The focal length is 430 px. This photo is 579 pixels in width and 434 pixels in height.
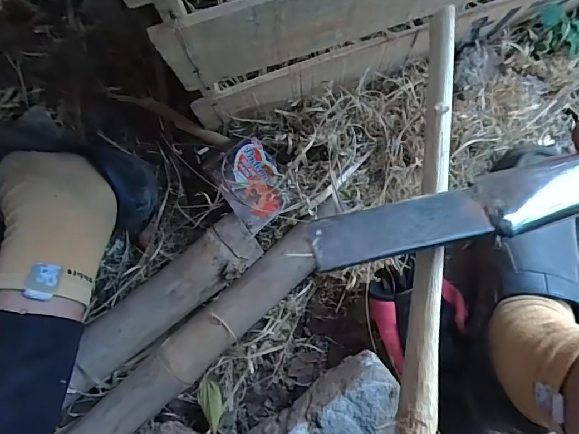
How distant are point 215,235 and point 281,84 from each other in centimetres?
15.8

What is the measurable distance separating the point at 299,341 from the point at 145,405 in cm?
16.3

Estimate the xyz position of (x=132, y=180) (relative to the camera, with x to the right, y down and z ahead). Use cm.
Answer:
(-15.6, -3.6, 42.5)

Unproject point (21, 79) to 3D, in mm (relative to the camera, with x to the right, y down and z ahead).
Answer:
(-313, -161, 501)

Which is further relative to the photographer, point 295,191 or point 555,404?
point 295,191

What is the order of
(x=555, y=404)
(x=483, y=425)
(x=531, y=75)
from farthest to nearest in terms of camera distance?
(x=531, y=75) > (x=483, y=425) > (x=555, y=404)

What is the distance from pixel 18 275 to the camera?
35.3cm

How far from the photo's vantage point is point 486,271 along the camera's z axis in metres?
0.420

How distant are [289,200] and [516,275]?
0.221 m

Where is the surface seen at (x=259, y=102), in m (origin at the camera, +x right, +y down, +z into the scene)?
(-0.030, -0.114, 0.429)

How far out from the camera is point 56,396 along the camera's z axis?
0.353 metres

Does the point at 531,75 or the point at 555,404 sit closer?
the point at 555,404

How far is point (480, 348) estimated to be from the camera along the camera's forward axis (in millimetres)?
395

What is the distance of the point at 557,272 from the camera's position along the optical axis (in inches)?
15.20

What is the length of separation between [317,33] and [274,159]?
15.4 centimetres

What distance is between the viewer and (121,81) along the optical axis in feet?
1.566

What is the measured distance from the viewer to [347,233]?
0.226 meters

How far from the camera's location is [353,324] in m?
0.445

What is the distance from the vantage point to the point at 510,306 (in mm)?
373

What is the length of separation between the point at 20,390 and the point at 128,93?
12.21 inches

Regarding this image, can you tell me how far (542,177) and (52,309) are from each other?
0.364m

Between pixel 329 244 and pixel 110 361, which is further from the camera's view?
pixel 110 361

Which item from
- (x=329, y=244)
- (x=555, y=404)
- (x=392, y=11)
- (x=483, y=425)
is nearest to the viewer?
(x=329, y=244)
